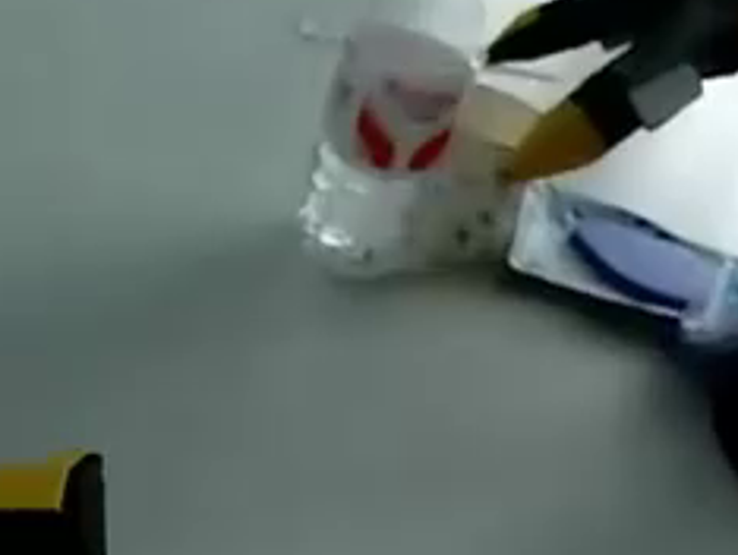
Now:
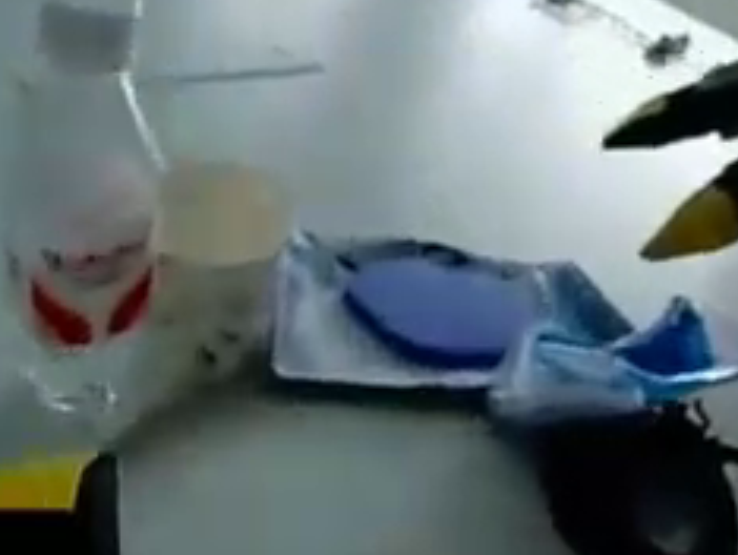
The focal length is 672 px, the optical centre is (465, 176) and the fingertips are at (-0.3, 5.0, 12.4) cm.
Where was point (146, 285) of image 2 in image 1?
[444, 140]
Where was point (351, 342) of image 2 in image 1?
[573, 265]
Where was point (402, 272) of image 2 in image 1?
[617, 231]
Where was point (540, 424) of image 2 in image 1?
[722, 351]
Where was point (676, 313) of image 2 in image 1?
out of view
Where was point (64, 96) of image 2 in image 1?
out of view
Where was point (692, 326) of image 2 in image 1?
out of view
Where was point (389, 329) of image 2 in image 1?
[605, 263]
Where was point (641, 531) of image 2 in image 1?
out of view
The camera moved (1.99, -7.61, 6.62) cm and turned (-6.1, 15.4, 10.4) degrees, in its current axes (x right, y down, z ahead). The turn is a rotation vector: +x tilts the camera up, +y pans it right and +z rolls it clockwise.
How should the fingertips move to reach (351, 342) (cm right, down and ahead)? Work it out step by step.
Same point in image 1: (573, 265)
Lens distortion: small
With the camera's turn undone = (573, 265) rotated by (6.1, -15.4, -10.4) degrees = (399, 188)
Parallax in y = 188 - 342 = -154 px
Pixels from centre = 188 - 176 = 12 px
Depth = (focal length · move down - pixels from centre · move ahead) / parallax = (672 · (-7.61) - 12 · 6.62) / (-154) = (-5113.92 - 79.44) / (-154) = -5193.36 / (-154) = 33.7 cm
Right of the camera ≈ -5.9 cm
Down from the camera ≈ 8.6 cm
From the fingertips = (right, down, depth) - fingertips = (-5.9, 8.6, 33.7) - (-0.3, 5.0, 12.4) = (-5.6, 3.6, 21.3) cm
If I closed now, would that point be between the fingertips? no
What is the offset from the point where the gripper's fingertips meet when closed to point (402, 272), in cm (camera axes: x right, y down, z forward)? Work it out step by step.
Same point in image 1: (617, 231)
Lens distortion: small
With the camera's turn undone = (617, 231) rotated by (6.1, -15.4, -10.4) degrees = (435, 147)
Parallax in y = 147 - 272 = -125 px
Pixels from centre = 147 - 176 = -29 px
Depth = (focal length · move down - pixels from centre · move ahead) / parallax = (672 · (-7.61) - (-29) · 6.62) / (-125) = (-5113.92 - (-191.98)) / (-125) = -4921.94 / (-125) = 39.4 cm
Right of the camera = (x - centre x) · depth / focal length = (402 - 465) · 39.4 / 672 = -3.7 cm
Down from the camera = (y - centre y) · depth / focal length = (272 - 176) · 39.4 / 672 = 5.6 cm
From the fingertips = (right, down, depth) - fingertips = (-3.7, 5.6, 39.4) - (-0.3, 5.0, 12.4) = (-3.4, 0.6, 27.0) cm
If I closed now, would that point be between the fingertips? no
